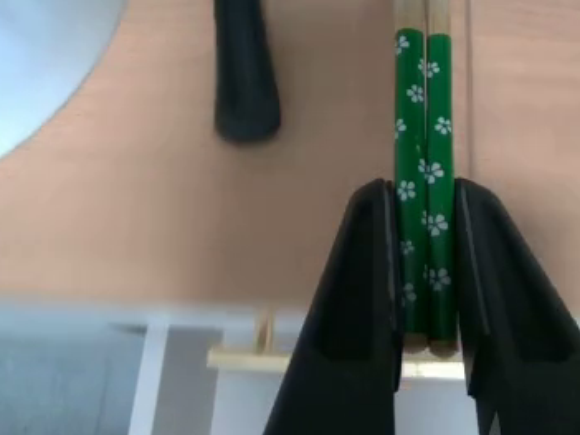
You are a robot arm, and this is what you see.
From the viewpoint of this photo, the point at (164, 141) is 194 mm away.
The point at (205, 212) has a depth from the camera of 184 mm.
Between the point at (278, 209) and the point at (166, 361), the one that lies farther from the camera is the point at (166, 361).
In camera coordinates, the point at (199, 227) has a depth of 183 mm.
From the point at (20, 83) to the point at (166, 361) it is 299 mm.
